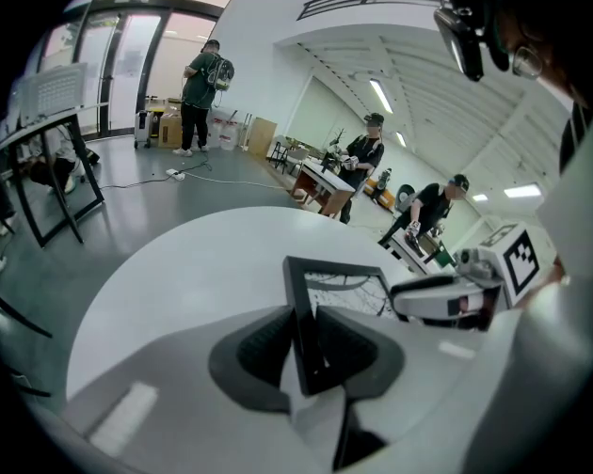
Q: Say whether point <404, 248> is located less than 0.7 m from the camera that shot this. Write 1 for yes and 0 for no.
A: 0
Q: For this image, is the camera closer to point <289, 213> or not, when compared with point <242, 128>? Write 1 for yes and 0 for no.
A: 1
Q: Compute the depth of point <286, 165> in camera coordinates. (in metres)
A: 3.20 m
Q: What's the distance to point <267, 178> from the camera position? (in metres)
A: 1.99 m
